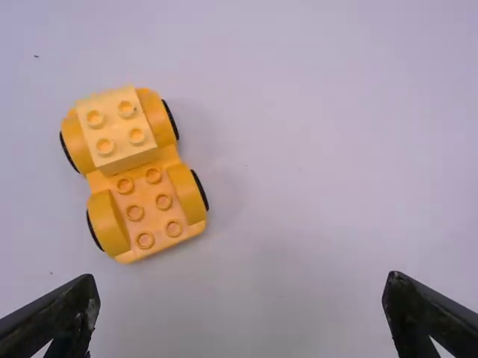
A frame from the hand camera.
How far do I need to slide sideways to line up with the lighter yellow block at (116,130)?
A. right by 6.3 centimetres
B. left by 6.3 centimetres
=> B
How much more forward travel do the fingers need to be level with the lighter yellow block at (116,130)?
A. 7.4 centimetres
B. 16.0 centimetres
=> A
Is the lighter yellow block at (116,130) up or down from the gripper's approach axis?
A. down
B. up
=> B
